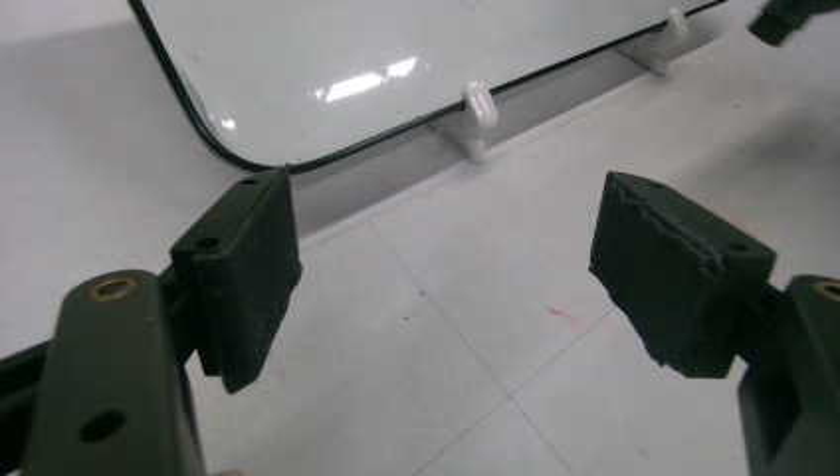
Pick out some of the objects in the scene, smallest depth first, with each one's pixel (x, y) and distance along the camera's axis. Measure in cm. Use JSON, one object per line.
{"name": "white plastic holder", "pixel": [462, 129], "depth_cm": 21.1}
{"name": "white plastic holder", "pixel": [644, 50], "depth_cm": 29.1}

